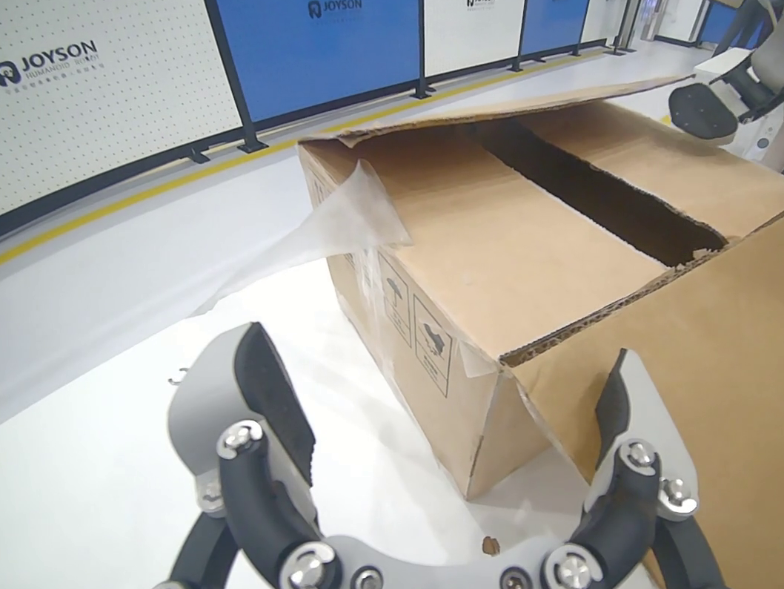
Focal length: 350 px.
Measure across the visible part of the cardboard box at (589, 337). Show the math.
Actual size ≈ 31.2 cm
Edges: (469, 496), (729, 155)
Size in pixels = √((729 − 469)² + (496 − 155)²) = 429 px
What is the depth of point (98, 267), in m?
1.32
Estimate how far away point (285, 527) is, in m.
0.07
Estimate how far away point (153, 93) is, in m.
1.59
